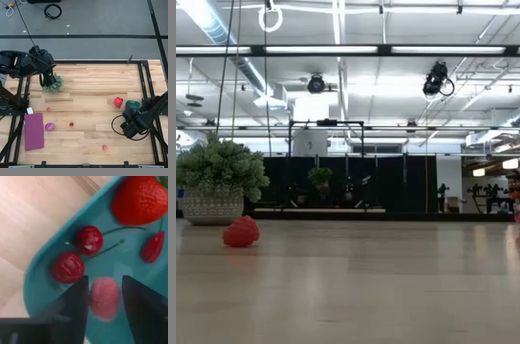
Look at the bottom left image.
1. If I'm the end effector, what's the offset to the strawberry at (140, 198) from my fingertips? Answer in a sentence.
It needs 1.0 inches right, 1.9 inches up and 1.2 inches forward.
